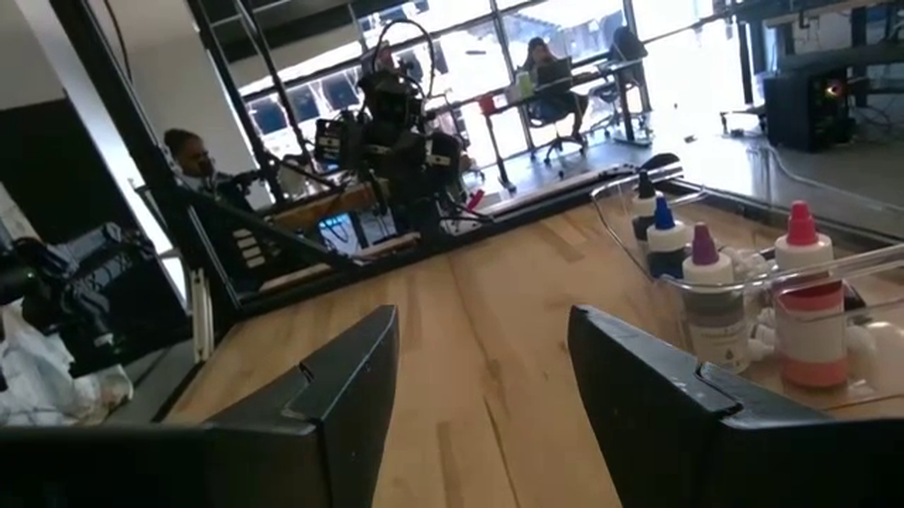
Question: Which way should I jog the tool to line it up with the small bottle at (714, 305), left or right?
Answer: right

Question: Depth estimate for the small bottle at (714, 305), please.
Answer: 28.3 cm

